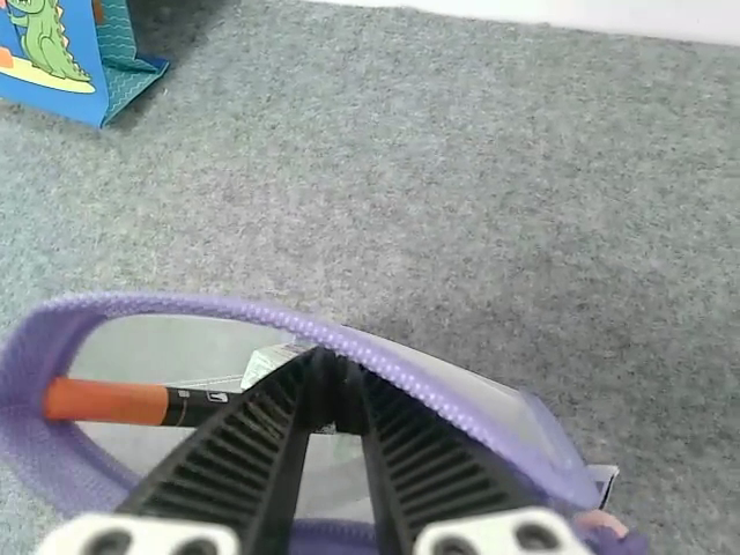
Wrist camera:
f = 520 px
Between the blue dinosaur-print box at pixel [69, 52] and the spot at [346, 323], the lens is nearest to the spot at [346, 323].
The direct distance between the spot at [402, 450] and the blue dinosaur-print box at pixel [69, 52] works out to 0.45 metres.
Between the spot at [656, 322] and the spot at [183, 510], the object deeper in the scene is the spot at [656, 322].
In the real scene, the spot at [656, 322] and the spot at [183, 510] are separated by 0.27 metres, point to point.
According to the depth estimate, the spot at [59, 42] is 0.40 metres from the camera.
